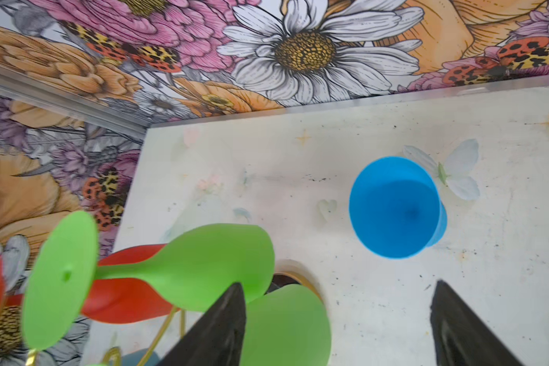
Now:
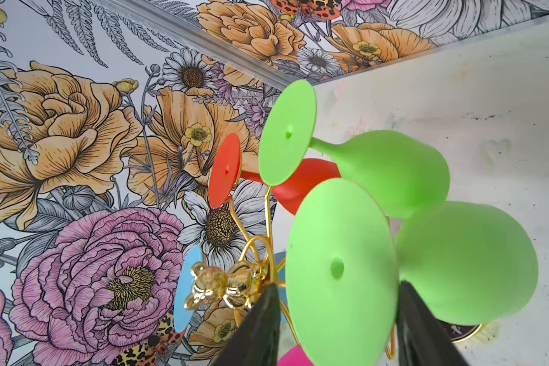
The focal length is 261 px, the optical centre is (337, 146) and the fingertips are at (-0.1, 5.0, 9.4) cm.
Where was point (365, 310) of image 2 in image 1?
out of view
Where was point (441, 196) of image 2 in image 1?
[266, 279]
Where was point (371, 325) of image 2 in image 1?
out of view
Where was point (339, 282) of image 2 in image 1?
out of view
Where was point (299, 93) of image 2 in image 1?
[78, 228]
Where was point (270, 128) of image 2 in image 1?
[43, 267]
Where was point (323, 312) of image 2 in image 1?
out of view
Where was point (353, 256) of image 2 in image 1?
out of view
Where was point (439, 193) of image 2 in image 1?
[264, 276]
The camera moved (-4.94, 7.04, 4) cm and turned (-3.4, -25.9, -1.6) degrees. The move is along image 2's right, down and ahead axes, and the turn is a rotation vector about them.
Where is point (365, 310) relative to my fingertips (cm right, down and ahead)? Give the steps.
Same point in image 1: out of view, so can't triangulate
Estimated depth ≈ 10.0 cm
Right of the camera ≈ 1.1 cm
Down from the camera ≈ 5.8 cm
From the fingertips = (right, down, depth) − fingertips = (1.1, 5.8, 10.0) − (-0.1, 5.0, 9.4) = (1.2, 0.8, 0.6) cm
Is that point where the fingertips would close? yes
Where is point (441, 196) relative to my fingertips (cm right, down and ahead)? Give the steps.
Same point in image 1: (266, 279)
Lens distortion: small, but non-square pixels can throw off triangulation
Estimated depth ≈ 25.3 cm
Right of the camera ≈ 10.0 cm
Down from the camera ≈ 4.5 cm
From the fingertips = (right, down, depth) − fingertips = (10.0, 4.5, 25.3) − (-0.1, 5.0, 9.4) = (10.1, -0.5, 15.9) cm
Is that point where the fingertips would close? no
